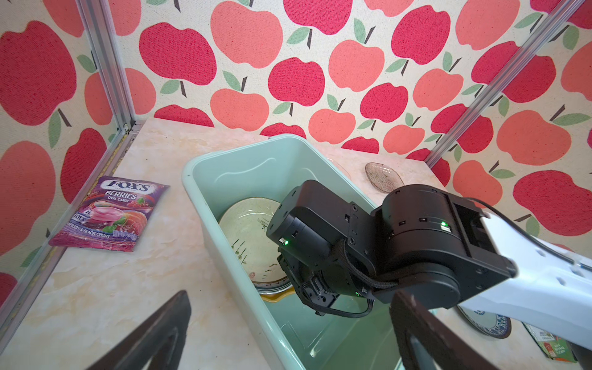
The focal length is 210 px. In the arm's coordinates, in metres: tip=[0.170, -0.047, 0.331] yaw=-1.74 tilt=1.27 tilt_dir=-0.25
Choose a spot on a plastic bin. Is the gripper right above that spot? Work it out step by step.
Plastic bin: pixel (301, 339)
Going straight down, the gripper lands: below the picture
Error right in the picture ≈ 0.103 m
Error up in the picture ≈ 0.048 m
Picture right, in the arm's axes = (cos(yaw), sin(yaw)) = (cos(-1.74), sin(-1.74)) = (-0.168, -0.986)
Picture up, in the arm's axes = (-sin(yaw), cos(yaw)) = (0.986, -0.168)
Move = error right * picture right + error up * picture up = 0.103 * (-0.168, -0.986) + 0.048 * (0.986, -0.168) = (0.030, -0.110) m
New position = tip + move = (0.170, -0.047) + (0.030, -0.110) = (0.200, -0.157) m
Length of the move = sqrt(0.030^2 + (-0.110)^2) = 0.114 m
Lined up (within 0.02 m)? 0.114 >= 0.02, so no
